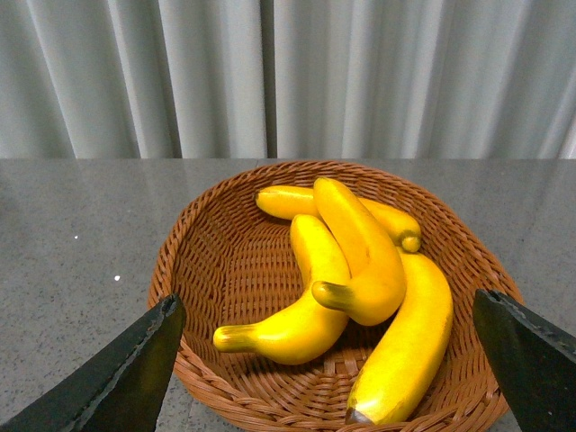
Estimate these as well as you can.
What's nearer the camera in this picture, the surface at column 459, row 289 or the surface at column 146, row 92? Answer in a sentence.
Between the surface at column 146, row 92 and the surface at column 459, row 289, the nearer to the camera turns out to be the surface at column 459, row 289.
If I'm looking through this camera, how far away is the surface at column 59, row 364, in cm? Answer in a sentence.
The camera is separated from the surface at column 59, row 364 by 26.9 cm.
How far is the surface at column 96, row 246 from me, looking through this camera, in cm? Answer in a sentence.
The photo places the surface at column 96, row 246 at a depth of 40.3 cm.
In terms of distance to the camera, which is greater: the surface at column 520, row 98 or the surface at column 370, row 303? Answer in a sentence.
Of the surface at column 520, row 98 and the surface at column 370, row 303, the camera is farther from the surface at column 520, row 98.
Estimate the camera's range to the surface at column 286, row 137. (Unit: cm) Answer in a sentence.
Looking through the camera, the surface at column 286, row 137 is about 64.2 cm away.
